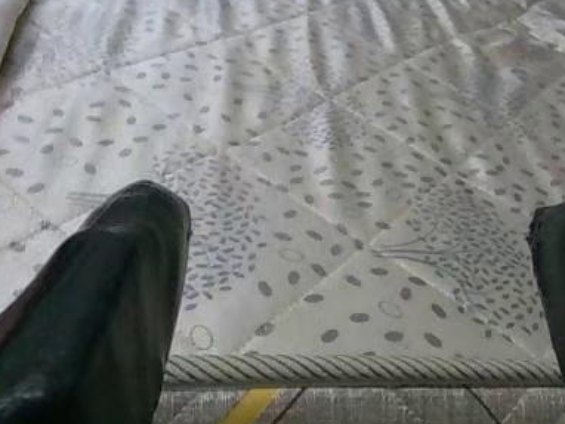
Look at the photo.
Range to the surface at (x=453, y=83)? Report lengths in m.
~0.463 meters.
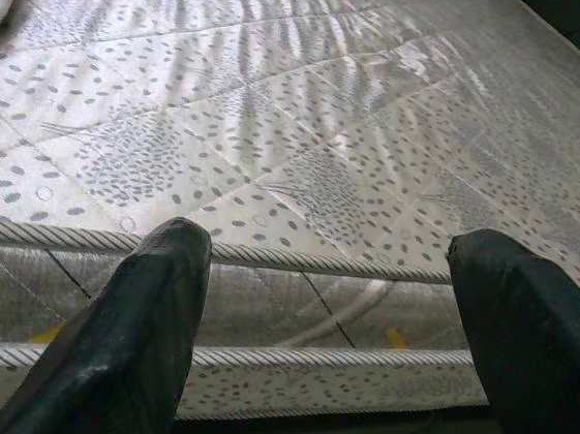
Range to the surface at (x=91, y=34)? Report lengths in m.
~0.377 meters.
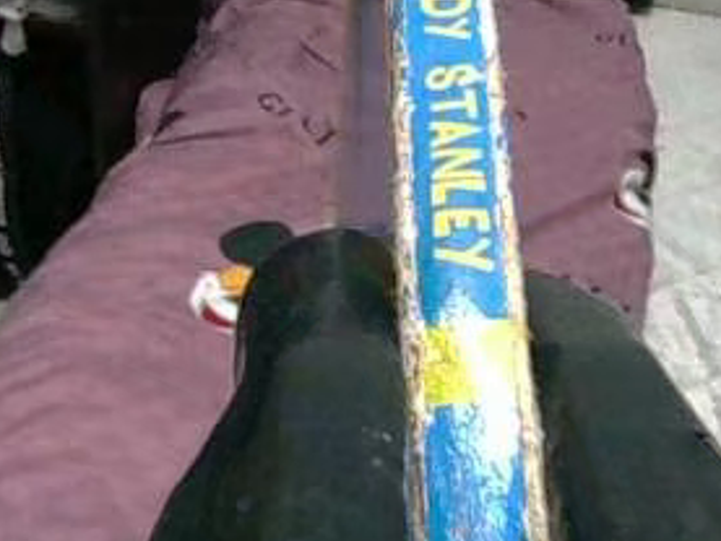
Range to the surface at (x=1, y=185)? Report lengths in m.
~1.224 meters.
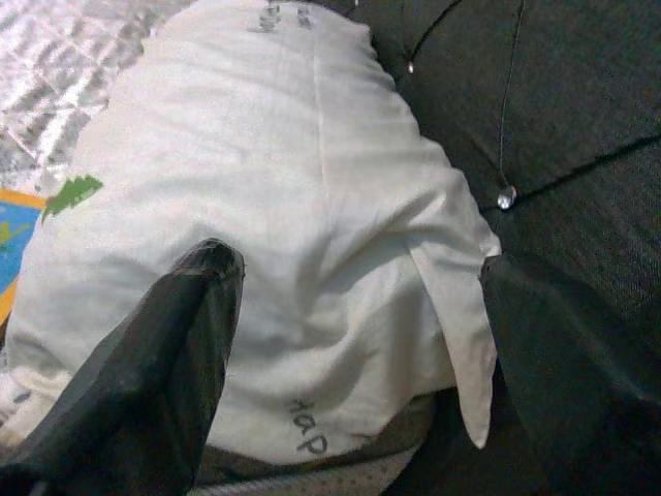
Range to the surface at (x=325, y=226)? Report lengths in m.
~0.241 meters.
